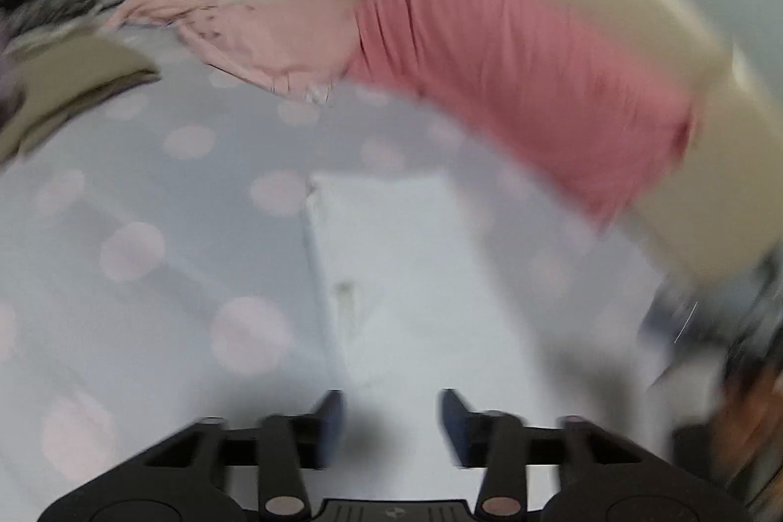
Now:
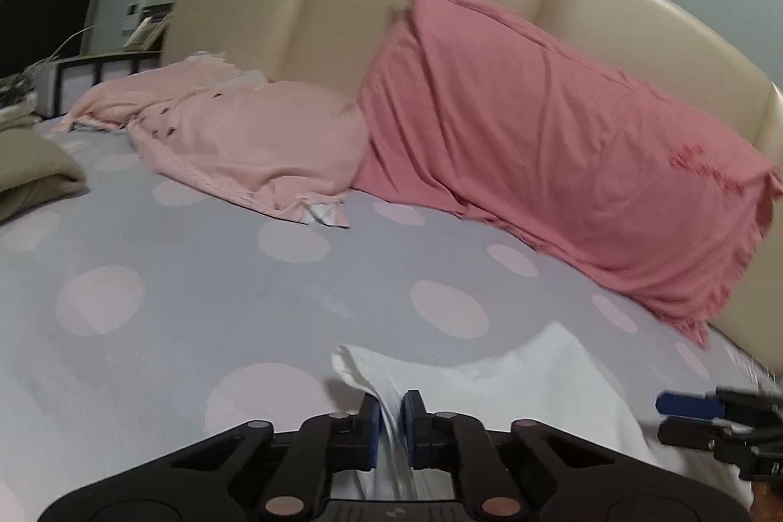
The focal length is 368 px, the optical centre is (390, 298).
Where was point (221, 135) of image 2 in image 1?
[254, 41]
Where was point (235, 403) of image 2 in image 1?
[262, 191]
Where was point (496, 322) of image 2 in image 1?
[411, 171]
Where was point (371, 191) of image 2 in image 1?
[355, 80]
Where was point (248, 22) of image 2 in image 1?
out of view
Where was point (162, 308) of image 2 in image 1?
[225, 149]
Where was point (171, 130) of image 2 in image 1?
[216, 34]
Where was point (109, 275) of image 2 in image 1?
[191, 132]
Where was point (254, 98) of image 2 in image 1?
[278, 11]
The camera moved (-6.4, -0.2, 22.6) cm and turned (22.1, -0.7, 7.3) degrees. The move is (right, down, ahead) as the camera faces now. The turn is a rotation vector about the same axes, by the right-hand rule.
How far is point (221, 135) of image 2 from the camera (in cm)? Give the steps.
Same point in image 1: (254, 41)
Lens distortion: too large to triangulate
Estimated depth: about 34.8 cm
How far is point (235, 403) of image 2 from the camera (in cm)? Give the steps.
Same point in image 1: (262, 191)
Lens distortion: too large to triangulate
Estimated depth: about 16.8 cm
